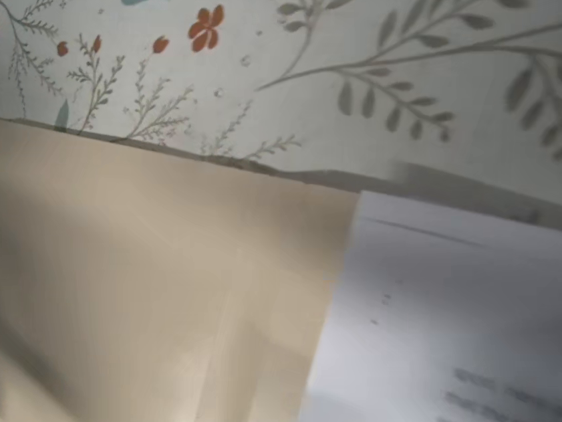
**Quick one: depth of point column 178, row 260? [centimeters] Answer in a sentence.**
Point column 178, row 260 lies at roughly 17.6 cm from the camera.

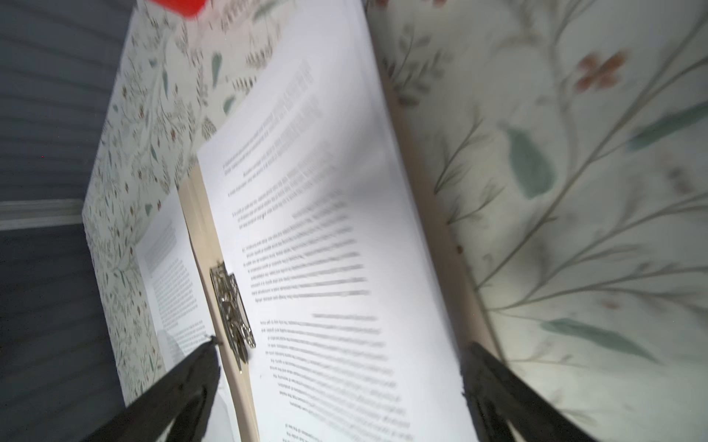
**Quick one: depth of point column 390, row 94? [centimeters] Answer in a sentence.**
Point column 390, row 94 lies at roughly 14.1 cm from the camera.

